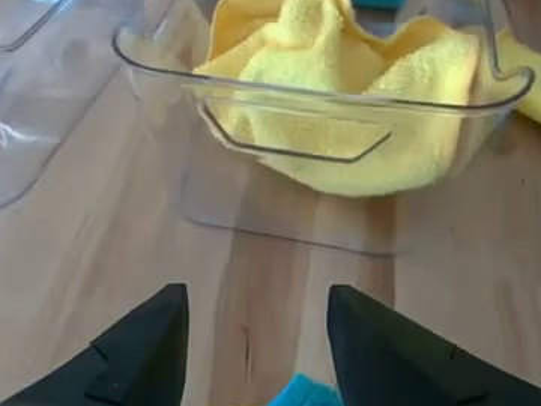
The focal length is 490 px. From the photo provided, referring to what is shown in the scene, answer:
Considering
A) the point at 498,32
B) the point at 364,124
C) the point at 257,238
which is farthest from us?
the point at 498,32

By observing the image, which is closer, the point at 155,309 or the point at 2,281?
the point at 155,309

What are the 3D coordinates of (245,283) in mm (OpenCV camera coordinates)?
(-13, 41, 245)

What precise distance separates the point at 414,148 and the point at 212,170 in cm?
13.4

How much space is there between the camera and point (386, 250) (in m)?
0.261

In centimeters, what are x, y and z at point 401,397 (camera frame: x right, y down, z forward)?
(1.9, 2.9, 7.2)

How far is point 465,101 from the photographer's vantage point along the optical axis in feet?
0.799

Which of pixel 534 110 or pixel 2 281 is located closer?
pixel 2 281

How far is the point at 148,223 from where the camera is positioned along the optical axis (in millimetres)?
268

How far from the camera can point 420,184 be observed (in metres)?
0.215

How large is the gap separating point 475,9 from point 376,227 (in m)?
0.255

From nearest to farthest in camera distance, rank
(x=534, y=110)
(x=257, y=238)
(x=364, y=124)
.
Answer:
1. (x=364, y=124)
2. (x=257, y=238)
3. (x=534, y=110)

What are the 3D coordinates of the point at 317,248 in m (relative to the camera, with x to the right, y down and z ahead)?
(0.024, 0.024, 0.261)

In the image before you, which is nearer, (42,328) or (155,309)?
(155,309)

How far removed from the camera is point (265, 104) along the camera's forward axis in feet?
0.617

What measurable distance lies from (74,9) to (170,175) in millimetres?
233

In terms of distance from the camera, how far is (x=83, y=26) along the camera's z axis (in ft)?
1.335

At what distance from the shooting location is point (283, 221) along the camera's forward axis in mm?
271

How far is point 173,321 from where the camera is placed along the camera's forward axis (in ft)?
0.272

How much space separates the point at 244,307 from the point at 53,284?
99 mm

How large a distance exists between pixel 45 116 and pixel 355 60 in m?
0.210

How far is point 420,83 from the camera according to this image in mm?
259

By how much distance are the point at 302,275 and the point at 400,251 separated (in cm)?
5.4
